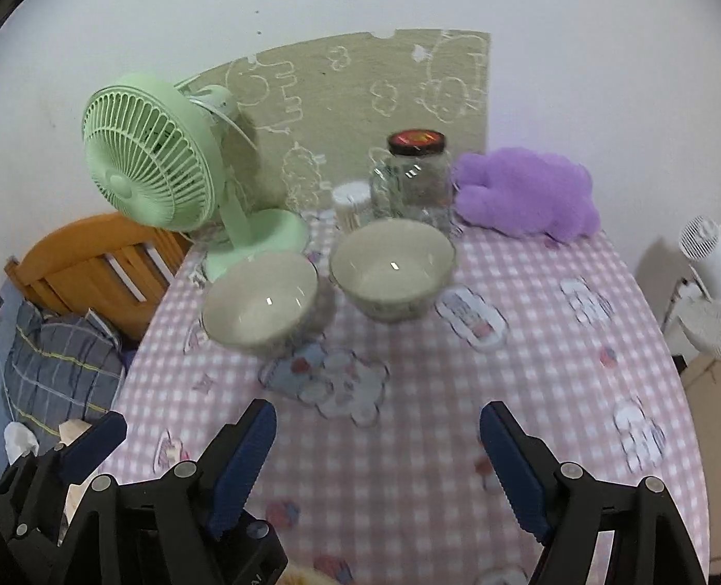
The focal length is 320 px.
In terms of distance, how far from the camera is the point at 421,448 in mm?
247

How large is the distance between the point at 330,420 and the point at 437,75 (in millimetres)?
446

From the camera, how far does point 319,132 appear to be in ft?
1.425

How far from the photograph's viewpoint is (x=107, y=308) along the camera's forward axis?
0.742 meters

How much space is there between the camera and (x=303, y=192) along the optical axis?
0.514 metres

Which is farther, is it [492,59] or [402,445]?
[492,59]

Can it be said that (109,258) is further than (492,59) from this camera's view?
Yes

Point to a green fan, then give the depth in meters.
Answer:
[152, 153], 0.227 meters

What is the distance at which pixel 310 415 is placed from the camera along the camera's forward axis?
0.932 ft

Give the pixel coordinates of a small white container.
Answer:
(351, 203)

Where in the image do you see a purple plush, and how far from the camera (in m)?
[530, 195], 0.372 m

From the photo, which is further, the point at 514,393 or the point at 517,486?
the point at 514,393

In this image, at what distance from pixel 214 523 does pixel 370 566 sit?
0.203 metres

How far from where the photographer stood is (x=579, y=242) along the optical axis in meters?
0.393

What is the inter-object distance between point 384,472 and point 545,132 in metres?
0.503

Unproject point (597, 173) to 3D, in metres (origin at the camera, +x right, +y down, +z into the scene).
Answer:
(0.402, -0.219, 0.410)

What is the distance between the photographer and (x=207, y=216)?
0.323 meters

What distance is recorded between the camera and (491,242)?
0.413 meters

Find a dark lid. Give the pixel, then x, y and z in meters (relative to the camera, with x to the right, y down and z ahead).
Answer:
(417, 144), at (0.063, -0.173, 0.338)

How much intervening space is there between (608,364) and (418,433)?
222 millimetres

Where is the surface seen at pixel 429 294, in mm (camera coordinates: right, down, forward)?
(60, 1, 278)
